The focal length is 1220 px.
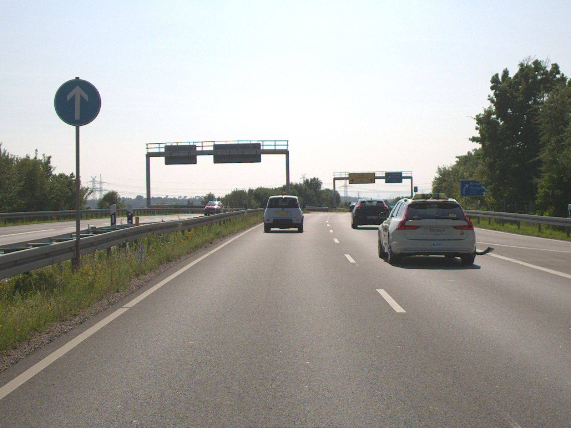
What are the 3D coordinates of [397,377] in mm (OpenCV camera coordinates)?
(930, 1356, 10171)

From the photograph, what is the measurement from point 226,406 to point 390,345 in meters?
3.88

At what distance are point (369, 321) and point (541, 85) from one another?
5646 cm

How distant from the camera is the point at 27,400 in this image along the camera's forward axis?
8914 mm

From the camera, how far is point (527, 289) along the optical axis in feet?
63.6

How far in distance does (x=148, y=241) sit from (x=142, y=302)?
10.8 metres

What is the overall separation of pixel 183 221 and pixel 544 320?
20001 mm

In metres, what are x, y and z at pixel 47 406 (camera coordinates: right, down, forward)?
(-1.68, 1.35, 8.66)

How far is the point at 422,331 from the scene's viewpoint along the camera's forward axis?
13452mm

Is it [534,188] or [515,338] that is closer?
[515,338]

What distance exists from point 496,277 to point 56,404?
14.7 m

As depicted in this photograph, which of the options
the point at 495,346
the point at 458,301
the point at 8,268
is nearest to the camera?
the point at 495,346

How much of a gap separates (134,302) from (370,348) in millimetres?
5488

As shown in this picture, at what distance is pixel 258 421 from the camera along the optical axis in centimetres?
824

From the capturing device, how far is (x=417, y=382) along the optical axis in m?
9.90

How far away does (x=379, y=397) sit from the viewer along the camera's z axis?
30.1 feet

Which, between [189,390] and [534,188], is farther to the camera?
[534,188]

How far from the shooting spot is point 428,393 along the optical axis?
9.35 meters

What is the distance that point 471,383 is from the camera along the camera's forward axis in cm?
981

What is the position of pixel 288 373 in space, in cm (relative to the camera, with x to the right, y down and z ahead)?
(2, 133, 1027)

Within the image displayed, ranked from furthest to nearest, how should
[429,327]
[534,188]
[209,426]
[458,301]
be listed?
[534,188]
[458,301]
[429,327]
[209,426]

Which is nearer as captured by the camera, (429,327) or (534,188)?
(429,327)

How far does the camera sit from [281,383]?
9705 millimetres
